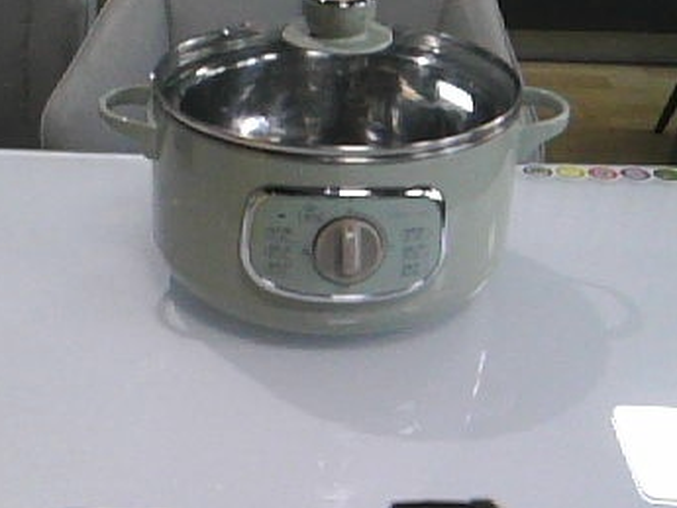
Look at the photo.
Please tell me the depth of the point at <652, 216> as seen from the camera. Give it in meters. 0.81 m.
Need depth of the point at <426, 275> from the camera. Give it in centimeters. 59 cm.
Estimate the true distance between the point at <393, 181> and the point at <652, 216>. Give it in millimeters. 335 mm.
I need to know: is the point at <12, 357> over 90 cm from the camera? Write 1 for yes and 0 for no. 0
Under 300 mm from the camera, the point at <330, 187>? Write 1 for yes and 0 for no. 0
